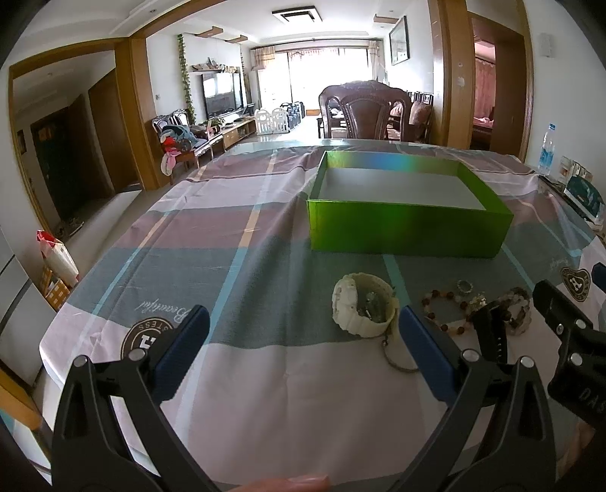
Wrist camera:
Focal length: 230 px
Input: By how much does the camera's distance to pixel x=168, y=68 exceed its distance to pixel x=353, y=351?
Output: 218.8cm.
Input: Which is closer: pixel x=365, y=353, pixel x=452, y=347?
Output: Pixel x=452, y=347.
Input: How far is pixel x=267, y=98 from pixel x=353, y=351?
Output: 611.8cm.
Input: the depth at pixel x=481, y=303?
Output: 19.0cm.
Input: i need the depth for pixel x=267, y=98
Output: 500.8cm.
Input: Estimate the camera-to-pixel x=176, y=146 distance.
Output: 252.6cm.
